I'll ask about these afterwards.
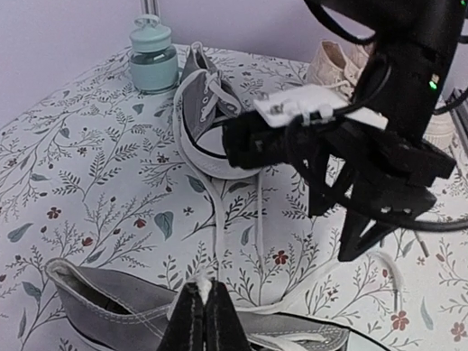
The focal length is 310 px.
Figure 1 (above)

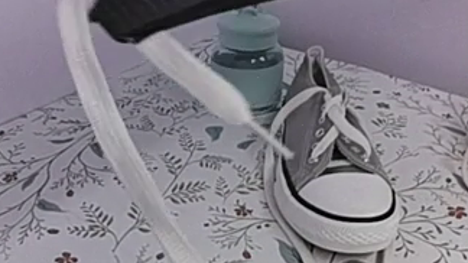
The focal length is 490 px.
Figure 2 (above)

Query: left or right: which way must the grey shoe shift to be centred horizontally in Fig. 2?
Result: left
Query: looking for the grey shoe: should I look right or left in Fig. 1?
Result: left
